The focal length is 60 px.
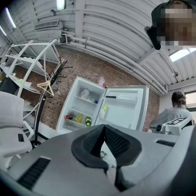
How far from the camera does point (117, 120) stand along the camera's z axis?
0.488 metres

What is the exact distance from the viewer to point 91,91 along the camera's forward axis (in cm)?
105.9

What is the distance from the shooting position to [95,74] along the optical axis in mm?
1459

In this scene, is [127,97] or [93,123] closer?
[127,97]

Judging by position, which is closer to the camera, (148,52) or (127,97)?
(127,97)

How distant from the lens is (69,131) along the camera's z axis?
77.8 centimetres

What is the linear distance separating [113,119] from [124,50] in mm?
1889

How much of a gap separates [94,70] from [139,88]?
130.5 cm

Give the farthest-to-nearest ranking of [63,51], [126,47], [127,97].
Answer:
[63,51] → [126,47] → [127,97]

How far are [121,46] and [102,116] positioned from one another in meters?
1.883

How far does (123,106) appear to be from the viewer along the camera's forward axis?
1.635ft

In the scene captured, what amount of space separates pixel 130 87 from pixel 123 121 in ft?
1.114

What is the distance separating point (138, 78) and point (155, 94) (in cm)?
124.5

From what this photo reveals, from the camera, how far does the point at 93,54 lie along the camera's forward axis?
4.939 ft

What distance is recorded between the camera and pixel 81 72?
1.406 metres

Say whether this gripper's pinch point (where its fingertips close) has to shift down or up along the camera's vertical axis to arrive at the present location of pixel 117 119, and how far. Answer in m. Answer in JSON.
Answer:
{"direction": "down", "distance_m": 0.145}

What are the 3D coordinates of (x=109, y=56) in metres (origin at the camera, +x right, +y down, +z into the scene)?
(0.277, -1.108, 1.318)

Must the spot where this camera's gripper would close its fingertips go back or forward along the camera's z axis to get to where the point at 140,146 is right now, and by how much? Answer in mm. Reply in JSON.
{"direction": "back", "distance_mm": 73}

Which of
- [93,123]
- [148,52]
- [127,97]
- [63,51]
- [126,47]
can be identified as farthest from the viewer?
[63,51]

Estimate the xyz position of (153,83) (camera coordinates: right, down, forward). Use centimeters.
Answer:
(194.6, -51.7, 148.9)

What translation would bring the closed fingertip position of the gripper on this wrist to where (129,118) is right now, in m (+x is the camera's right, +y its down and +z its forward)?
(0.232, 0.119, 0.303)

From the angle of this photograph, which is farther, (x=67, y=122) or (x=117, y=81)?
(x=117, y=81)

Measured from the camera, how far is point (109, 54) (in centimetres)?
129.1

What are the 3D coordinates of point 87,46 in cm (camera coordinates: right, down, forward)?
(-32.5, -137.5, 123.1)

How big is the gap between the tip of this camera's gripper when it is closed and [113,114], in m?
0.467

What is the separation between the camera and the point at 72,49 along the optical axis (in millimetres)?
1454

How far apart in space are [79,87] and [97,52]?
111.4 cm
